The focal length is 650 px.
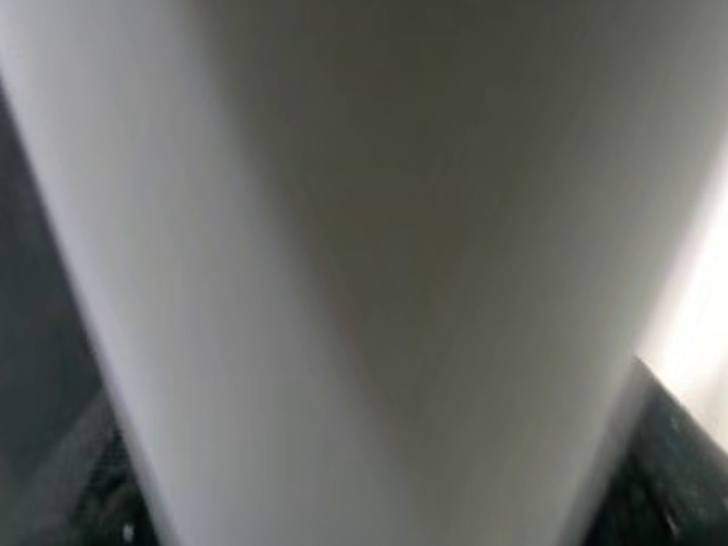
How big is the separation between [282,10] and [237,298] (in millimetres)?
29

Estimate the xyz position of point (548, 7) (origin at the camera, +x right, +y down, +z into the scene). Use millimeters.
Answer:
(23, -33, 82)

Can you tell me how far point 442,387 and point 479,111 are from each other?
2.9 centimetres

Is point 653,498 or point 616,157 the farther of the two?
point 616,157

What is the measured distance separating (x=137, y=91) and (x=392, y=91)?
1.04 inches

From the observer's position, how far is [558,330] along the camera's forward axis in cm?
7.2

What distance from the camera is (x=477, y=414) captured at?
64mm

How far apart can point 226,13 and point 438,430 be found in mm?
46

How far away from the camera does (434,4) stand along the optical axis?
69 millimetres

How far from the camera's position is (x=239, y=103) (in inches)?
2.47

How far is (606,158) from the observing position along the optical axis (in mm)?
104

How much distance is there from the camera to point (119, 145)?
6.6 centimetres

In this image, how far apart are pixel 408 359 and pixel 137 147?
0.116 feet

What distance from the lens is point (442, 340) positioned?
0.069 meters

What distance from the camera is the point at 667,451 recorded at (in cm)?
7.2

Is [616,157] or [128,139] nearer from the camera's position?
[128,139]

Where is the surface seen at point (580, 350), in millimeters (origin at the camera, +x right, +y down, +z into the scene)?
(23, 8, 72)

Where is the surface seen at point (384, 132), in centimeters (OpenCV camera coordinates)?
(0.2, -1.4, 6.4)

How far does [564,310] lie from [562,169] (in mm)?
25

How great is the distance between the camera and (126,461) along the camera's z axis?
7.0 cm

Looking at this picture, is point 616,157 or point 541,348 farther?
point 616,157
